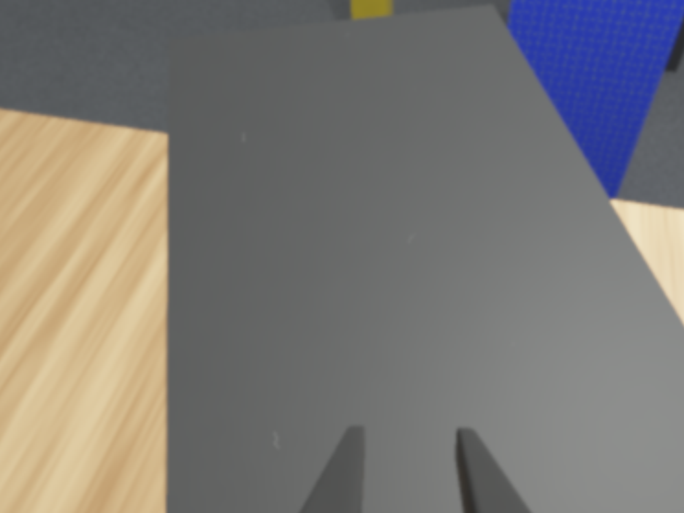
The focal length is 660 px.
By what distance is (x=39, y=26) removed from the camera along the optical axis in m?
2.23

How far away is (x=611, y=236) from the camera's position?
0.966ft

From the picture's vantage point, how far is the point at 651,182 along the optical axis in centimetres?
161.4

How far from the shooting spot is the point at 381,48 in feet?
1.33

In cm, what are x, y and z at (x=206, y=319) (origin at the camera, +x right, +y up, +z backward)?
(-5.5, -2.7, -27.5)

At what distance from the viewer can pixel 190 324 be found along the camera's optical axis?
274 mm

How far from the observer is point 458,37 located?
16.18 inches

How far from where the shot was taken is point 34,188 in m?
0.34

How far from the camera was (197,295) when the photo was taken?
284mm

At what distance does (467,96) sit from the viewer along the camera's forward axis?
0.37 m
